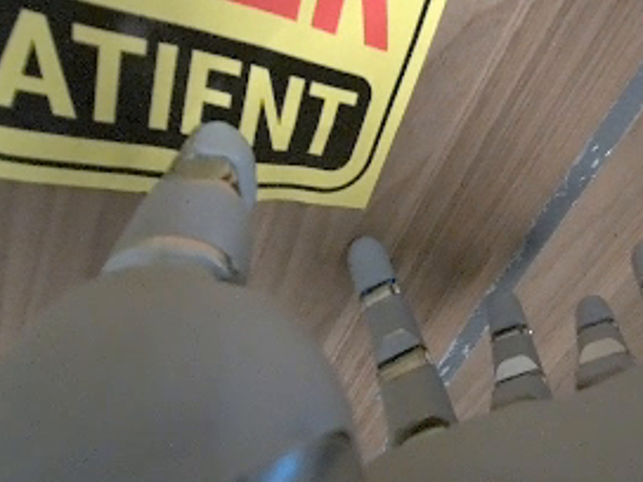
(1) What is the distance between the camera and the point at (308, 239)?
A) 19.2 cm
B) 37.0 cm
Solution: A
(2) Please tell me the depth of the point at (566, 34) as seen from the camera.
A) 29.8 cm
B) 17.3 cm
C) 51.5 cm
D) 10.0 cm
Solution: B
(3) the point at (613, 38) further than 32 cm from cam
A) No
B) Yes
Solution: A
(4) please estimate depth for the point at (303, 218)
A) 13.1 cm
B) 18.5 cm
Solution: B
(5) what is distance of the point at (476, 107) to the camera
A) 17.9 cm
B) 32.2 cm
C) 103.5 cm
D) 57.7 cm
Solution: A
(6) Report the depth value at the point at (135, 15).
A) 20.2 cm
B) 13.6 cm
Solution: B
